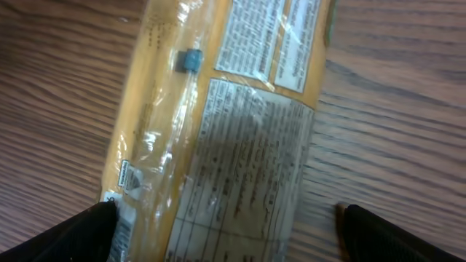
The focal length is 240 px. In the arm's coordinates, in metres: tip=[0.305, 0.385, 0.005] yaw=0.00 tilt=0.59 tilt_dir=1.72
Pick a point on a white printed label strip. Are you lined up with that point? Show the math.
White printed label strip: pixel (296, 44)
Going straight down, the gripper lands at: (230, 216)
Error right in the picture ≈ 0.025 m
Error up in the picture ≈ 0.063 m
Picture right, in the arm's axes = (cos(yaw), sin(yaw)) = (cos(0.00), sin(0.00)) = (1.000, 0.000)
Picture up, in the arm's axes = (-sin(yaw), cos(yaw)) = (0.000, 1.000)
Move = error right × picture right + error up × picture up = 0.025 × (1.000, 0.000) + 0.063 × (0.000, 1.000) = (0.025, 0.063) m
Goal = tip + move = (0.305, 0.385) + (0.025, 0.063) = (0.330, 0.448) m
Distance to move = √(0.025² + 0.063²) = 0.068 m
Lined up (within 0.02 m)? 0.068 ≥ 0.02, so no
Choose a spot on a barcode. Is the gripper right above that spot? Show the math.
Barcode: pixel (121, 236)
Going straight down, the gripper lands at: (230, 216)
Error right in the picture ≈ -0.037 m
Error up in the picture ≈ -0.004 m
Picture right, in the arm's axes = (cos(yaw), sin(yaw)) = (cos(0.00), sin(0.00)) = (1.000, 0.000)
Picture up, in the arm's axes = (-sin(yaw), cos(yaw)) = (0.000, 1.000)
Move = error right × picture right + error up × picture up = -0.037 × (1.000, 0.000) + (-0.004) × (0.000, 1.000) = (-0.037, -0.004) m
Goal = tip + move = (0.305, 0.385) + (-0.037, -0.004) = (0.268, 0.381) m
Distance to move = √((-0.037)² + (-0.004)²) = 0.037 m
Lined up (within 0.02 m)? 0.037 ≥ 0.02, so no
